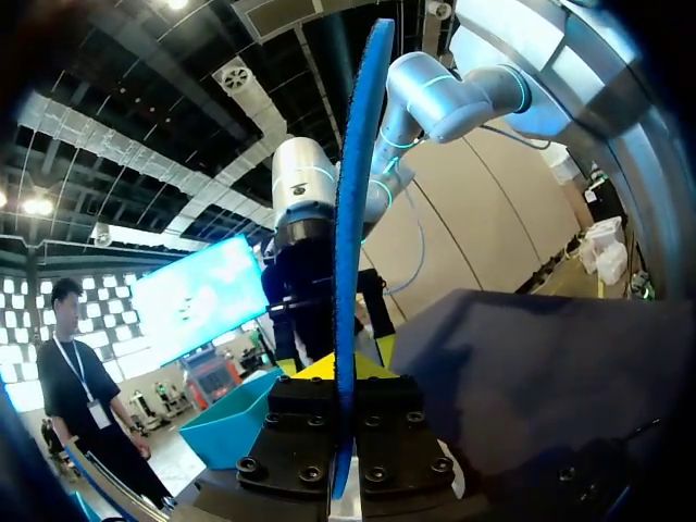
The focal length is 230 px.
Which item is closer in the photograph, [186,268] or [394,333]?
[394,333]

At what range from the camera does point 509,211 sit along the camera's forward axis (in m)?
1.897

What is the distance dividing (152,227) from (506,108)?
676.5 centimetres

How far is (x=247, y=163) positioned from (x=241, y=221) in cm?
260.3

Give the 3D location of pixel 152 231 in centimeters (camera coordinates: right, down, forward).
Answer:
(-512.6, -93.5, 445.1)

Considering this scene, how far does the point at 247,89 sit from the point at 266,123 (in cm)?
112.1

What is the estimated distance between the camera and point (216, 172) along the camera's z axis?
14.867 feet

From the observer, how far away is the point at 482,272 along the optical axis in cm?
199.4

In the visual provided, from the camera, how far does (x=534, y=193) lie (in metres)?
1.802

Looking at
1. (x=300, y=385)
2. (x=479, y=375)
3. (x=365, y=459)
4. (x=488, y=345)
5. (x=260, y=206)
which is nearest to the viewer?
(x=365, y=459)

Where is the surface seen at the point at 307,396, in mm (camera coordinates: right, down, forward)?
(-14, 47, 73)

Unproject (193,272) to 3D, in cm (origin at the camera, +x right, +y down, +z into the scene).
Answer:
(-109.9, 4.4, 139.0)

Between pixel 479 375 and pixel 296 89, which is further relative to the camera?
pixel 296 89

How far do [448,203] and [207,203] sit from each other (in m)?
5.796

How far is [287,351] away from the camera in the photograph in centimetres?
22.4

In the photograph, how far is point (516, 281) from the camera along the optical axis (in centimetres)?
191.5

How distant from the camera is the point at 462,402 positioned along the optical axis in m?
0.276

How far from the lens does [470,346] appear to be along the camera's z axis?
16.85 inches

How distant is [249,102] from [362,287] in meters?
4.929

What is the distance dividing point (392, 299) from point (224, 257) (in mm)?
1567

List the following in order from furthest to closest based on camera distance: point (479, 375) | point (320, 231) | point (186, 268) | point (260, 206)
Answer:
point (260, 206)
point (186, 268)
point (479, 375)
point (320, 231)

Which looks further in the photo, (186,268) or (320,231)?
(186,268)

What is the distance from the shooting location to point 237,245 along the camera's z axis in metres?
1.619
